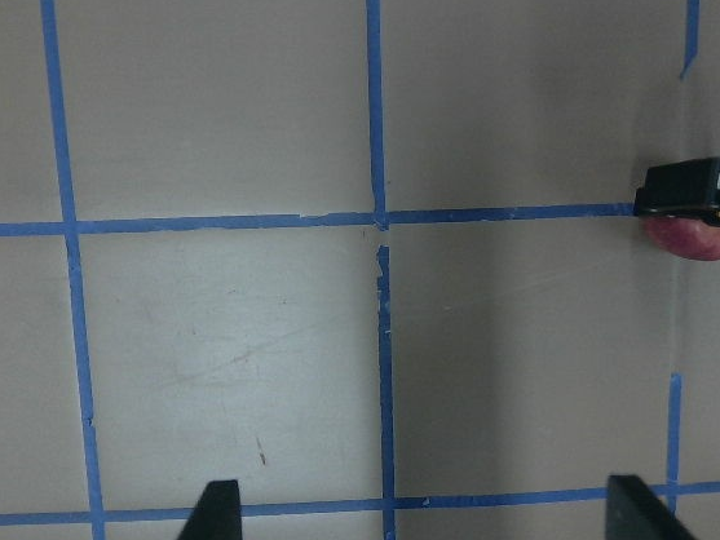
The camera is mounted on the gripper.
[INFO] the point at 626,472 depth (from camera) (centimetres): 49.7
[INFO] depth of the point at 188,355 (centimetres): 48.1
[INFO] depth at the point at 159,482 (centimetres): 49.4
